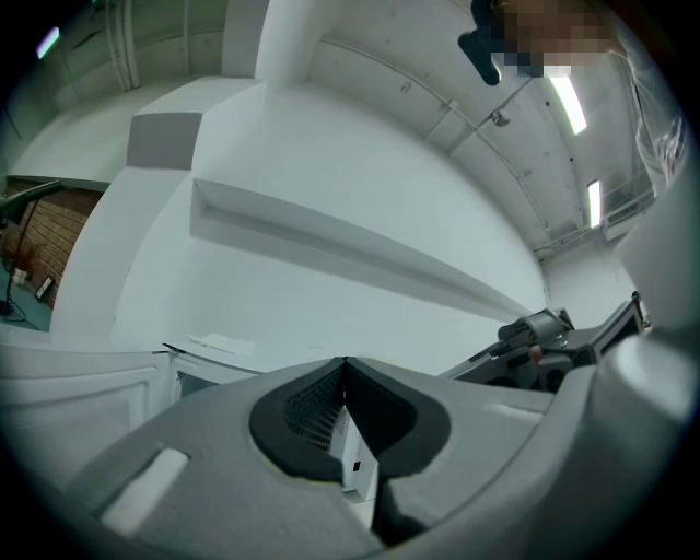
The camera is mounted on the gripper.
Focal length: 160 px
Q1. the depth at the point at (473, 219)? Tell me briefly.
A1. Looks like 1106 mm.

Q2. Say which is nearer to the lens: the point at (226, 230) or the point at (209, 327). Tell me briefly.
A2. The point at (209, 327), by the look of it.

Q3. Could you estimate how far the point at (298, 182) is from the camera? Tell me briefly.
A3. 556 mm, roughly.

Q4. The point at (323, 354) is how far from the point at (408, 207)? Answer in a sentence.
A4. It's about 775 mm.

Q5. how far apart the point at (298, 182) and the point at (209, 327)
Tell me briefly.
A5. Looks like 606 mm.

